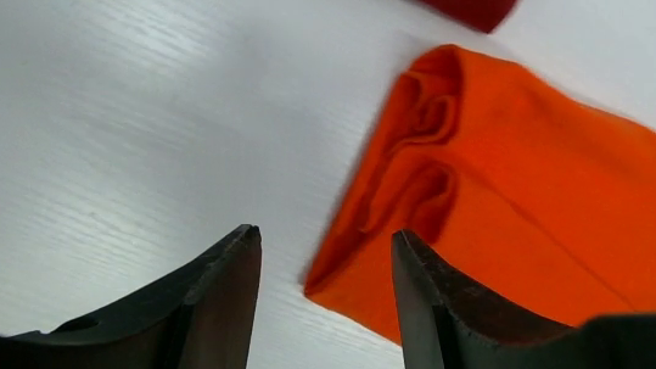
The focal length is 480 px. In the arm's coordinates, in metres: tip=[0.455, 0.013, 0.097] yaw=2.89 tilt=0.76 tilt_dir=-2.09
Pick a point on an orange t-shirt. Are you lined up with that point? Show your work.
Orange t-shirt: at (556, 200)
Where the gripper would land, going straight down: (292, 190)
Gap right in the image ≈ 0.140 m
Gap up in the image ≈ -0.011 m
Image right, in the arm's axes = (cos(yaw), sin(yaw)) = (cos(2.89), sin(2.89)) = (-0.969, 0.249)
Image up, in the arm's axes = (-sin(yaw), cos(yaw)) = (-0.249, -0.969)
Move = gap right × image right + gap up × image up = 0.140 × (-0.969, 0.249) + (-0.011) × (-0.249, -0.969) = (-0.133, 0.046) m
New position = tip + move = (0.455, 0.013) + (-0.133, 0.046) = (0.322, 0.059) m
Distance to move = √((-0.133)² + 0.046²) = 0.141 m
Lined up (within 0.02 m)? 0.141 ≥ 0.02, so no
